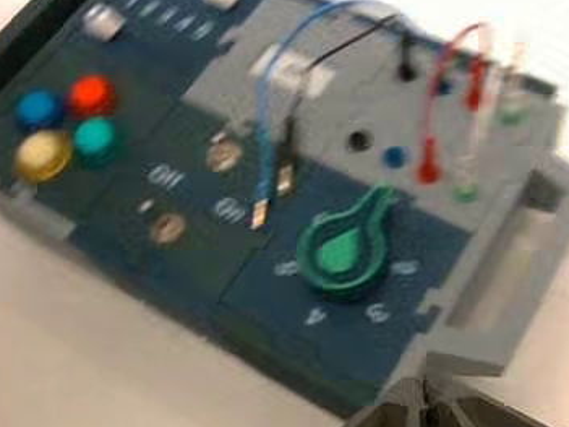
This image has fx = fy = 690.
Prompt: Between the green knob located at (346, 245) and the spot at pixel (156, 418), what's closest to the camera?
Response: The green knob located at (346, 245)

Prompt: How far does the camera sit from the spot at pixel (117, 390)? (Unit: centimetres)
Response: 45.1 centimetres

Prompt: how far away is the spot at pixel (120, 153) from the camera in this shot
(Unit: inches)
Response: 17.0 inches

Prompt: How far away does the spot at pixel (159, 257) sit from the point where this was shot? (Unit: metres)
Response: 0.391 metres

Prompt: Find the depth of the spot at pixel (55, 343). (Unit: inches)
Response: 18.8 inches

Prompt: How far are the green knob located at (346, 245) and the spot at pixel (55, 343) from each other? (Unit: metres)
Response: 0.234 metres

